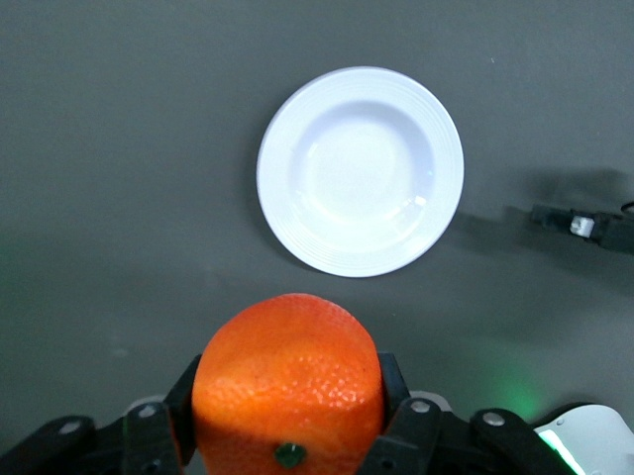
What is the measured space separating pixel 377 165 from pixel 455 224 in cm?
12.4

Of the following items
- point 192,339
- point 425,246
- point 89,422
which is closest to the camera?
point 89,422

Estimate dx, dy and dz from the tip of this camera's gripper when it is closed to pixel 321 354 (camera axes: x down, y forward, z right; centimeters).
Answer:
(-2.8, -4.9, 1.1)

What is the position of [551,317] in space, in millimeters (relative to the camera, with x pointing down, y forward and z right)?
(103, 518, 314)

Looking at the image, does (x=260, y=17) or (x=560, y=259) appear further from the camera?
(x=560, y=259)

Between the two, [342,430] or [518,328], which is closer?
[342,430]

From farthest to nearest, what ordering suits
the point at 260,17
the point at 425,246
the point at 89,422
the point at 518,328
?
the point at 518,328, the point at 425,246, the point at 260,17, the point at 89,422

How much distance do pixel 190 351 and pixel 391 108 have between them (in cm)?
37.5

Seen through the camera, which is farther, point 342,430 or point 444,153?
point 444,153

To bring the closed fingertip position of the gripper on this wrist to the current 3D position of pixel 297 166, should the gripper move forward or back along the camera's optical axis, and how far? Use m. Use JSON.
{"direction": "forward", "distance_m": 0.246}

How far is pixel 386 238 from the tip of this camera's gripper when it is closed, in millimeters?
299

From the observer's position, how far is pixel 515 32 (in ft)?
1.35

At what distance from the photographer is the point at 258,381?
10.9 cm

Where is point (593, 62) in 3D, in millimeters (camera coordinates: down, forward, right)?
(-201, 429, 308)

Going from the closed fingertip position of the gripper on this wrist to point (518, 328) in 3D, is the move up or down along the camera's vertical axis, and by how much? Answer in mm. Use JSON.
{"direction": "down", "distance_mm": 55}

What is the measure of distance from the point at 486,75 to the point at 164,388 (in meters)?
0.54

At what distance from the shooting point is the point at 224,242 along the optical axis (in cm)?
44.8

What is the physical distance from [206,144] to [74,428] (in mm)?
353

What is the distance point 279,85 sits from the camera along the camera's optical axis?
1.327ft

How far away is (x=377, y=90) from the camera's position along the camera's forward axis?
0.39 meters

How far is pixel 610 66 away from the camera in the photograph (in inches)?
16.98

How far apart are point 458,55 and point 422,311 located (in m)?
0.30

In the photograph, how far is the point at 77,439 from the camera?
10.0cm

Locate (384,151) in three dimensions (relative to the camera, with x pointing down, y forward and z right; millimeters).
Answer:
(-100, 428, 72)

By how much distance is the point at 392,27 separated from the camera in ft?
1.31

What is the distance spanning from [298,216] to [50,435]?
1.092ft

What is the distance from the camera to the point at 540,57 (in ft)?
1.39
